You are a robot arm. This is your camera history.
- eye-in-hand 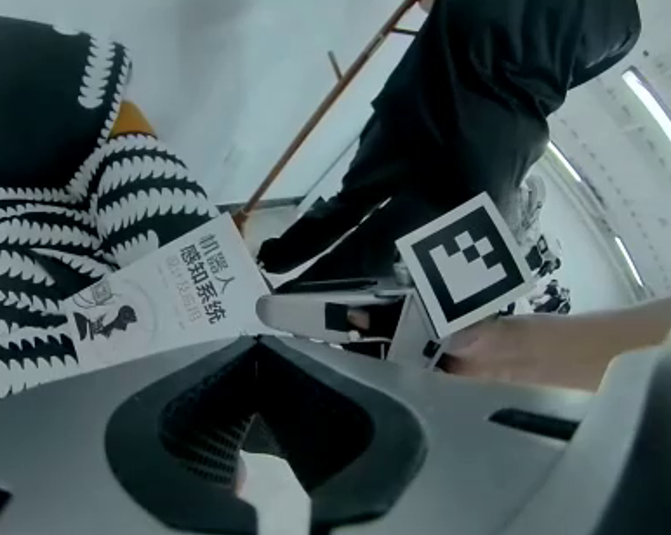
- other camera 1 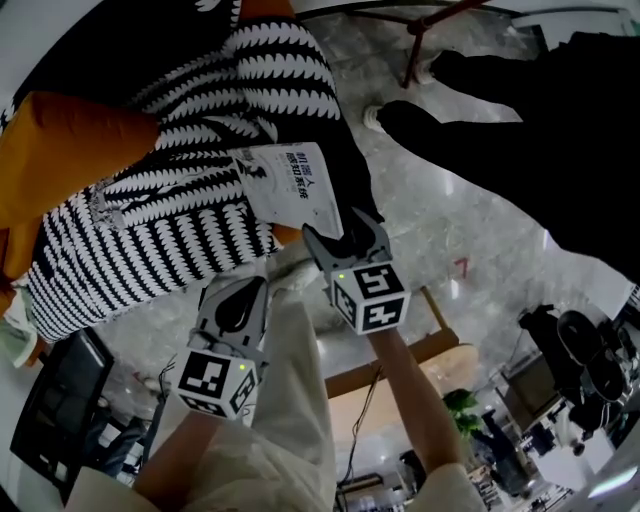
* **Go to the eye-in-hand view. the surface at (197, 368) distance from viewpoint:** 7.8cm
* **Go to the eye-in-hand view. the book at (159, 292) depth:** 26.2cm
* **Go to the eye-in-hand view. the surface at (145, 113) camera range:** 42.9cm
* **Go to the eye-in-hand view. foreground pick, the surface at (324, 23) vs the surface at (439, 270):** the surface at (439, 270)
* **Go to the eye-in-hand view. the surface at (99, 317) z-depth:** 24.7cm
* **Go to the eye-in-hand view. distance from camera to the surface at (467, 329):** 17.3cm
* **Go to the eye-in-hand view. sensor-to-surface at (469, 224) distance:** 16.1cm
